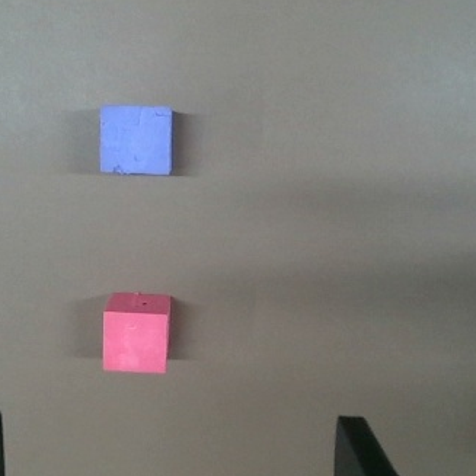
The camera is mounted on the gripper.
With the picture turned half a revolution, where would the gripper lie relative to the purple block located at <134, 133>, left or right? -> left
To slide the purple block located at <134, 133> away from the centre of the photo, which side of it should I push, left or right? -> right
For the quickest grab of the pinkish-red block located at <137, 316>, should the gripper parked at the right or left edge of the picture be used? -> left
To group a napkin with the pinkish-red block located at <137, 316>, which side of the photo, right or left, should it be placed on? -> left
